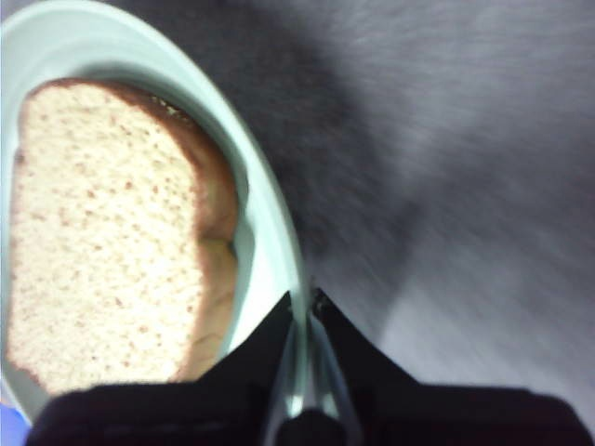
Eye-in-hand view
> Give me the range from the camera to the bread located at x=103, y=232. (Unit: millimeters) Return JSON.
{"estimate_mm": 162}
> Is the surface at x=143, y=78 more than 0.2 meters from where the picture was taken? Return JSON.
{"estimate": false}
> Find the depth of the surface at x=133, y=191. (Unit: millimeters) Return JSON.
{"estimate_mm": 152}
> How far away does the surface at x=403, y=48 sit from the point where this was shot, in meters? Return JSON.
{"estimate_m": 0.128}
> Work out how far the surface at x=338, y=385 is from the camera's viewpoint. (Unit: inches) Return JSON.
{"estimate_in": 3.2}
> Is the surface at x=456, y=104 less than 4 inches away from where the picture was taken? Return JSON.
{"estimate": false}
